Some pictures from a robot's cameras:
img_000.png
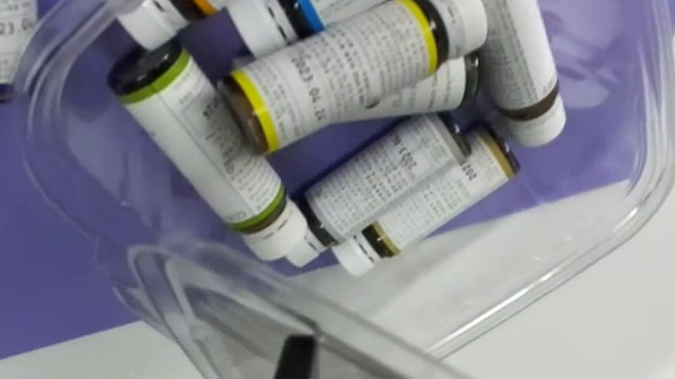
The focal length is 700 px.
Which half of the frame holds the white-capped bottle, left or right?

Left.

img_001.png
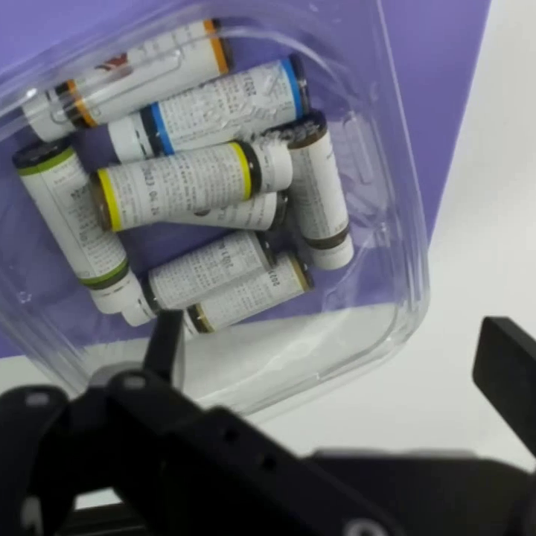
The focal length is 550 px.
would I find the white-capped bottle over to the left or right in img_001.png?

Left.

